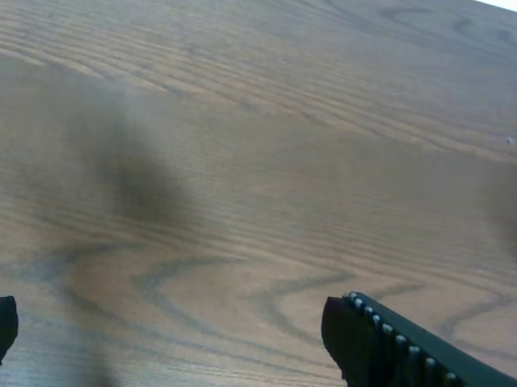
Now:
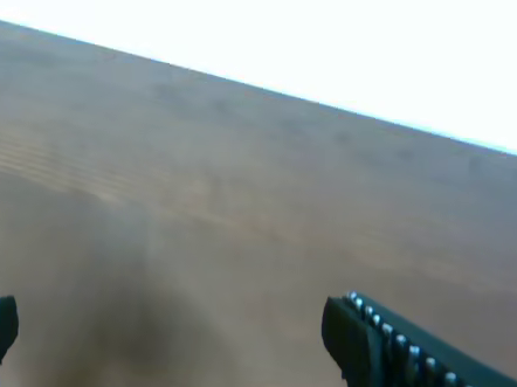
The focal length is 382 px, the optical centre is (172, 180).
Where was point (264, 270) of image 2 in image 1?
[234, 135]
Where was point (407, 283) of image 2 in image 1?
[364, 143]
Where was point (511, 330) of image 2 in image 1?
[445, 181]
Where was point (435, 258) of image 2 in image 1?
[395, 120]
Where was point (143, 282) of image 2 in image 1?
[121, 148]
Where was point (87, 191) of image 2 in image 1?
[62, 62]
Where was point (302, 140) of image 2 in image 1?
[284, 0]
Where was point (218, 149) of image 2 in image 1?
[195, 12]
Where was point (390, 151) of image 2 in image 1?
[375, 10]
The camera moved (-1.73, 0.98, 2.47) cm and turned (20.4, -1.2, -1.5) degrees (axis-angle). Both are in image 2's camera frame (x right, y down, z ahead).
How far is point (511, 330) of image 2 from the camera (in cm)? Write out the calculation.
In image 1: (445, 181)
Lens distortion: small
Without the rotation = (445, 181) rotated by (-20.4, 1.2, 1.5) degrees = (476, 333)
Disparity in x = 476 − 511 = -35 px
Pixels from centre = 476 − 172 = 304 px
Depth = (focal length × move right − pixels from centre × move ahead) / disparity = (382 × (-1.73) − 304 × 2.47) / (-35) = (-660.86 − 750.88) / (-35) = -1411.74 / (-35) = 40.3 cm
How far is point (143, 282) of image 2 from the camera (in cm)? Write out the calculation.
In image 1: (121, 148)
Lens distortion: small
Without the rotation = (121, 148) rotated by (-20.4, 1.2, 1.5) degrees = (127, 285)
Disparity in x = 127 − 143 = -16 px
Pixels from centre = 127 − 172 = -45 px
Depth = (focal length × move right − pixels from centre × move ahead) / disparity = (382 × (-1.73) − (-45) × 2.47) / (-16) = (-660.86 − (-111.15)) / (-16) = -549.71 / (-16) = 34.4 cm
